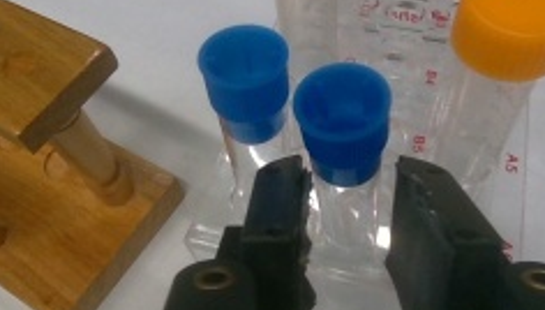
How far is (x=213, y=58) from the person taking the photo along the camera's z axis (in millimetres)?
92

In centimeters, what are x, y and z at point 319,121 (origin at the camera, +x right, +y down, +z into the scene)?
(0.7, -0.5, 7.1)

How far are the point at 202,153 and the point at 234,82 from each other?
0.14 m

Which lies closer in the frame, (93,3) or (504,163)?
(504,163)

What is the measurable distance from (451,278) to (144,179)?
0.15m

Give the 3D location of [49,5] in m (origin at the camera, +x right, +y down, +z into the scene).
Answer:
(-0.124, -0.083, 0.289)

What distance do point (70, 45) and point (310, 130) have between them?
0.326 ft

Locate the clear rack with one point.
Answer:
[516, 174]

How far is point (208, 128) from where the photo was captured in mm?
231

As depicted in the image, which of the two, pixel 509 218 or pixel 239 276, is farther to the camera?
pixel 509 218

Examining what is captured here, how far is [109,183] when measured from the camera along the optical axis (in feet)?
0.60

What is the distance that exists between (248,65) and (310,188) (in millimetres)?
25

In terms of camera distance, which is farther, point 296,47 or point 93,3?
point 93,3

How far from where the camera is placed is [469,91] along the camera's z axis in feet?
0.33

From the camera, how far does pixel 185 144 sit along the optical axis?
0.745 ft

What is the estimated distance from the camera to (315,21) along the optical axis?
132 millimetres

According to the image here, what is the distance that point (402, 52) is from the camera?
152 mm

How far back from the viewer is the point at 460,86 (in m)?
0.10
